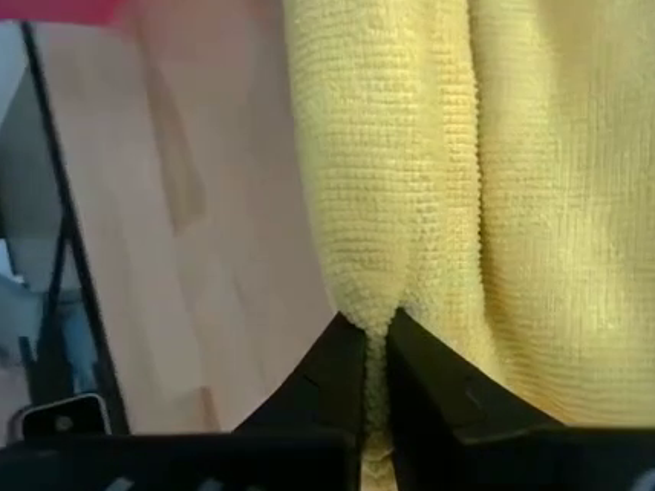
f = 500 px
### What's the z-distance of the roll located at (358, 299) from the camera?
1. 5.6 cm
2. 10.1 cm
2. 10.1 cm

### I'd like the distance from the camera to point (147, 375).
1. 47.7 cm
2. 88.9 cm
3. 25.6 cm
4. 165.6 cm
3. 25.6 cm

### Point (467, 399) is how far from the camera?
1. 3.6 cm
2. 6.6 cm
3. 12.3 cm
2. 6.6 cm

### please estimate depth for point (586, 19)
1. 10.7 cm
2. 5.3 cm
1. 10.7 cm

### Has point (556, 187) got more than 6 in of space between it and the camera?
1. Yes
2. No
2. No

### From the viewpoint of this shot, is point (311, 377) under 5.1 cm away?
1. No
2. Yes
1. No

